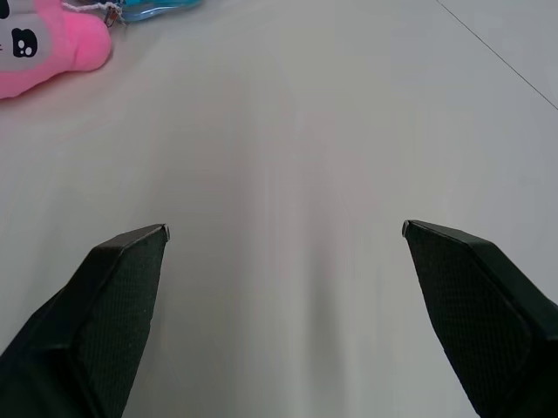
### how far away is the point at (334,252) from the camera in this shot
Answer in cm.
approximately 18.9 centimeters

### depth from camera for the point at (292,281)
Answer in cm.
approximately 18.1 centimeters

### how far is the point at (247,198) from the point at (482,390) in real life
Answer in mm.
approximately 155 millimeters

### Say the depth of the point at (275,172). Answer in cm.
approximately 21.4 centimeters

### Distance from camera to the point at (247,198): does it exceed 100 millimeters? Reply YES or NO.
YES

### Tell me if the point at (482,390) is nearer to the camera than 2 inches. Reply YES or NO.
NO

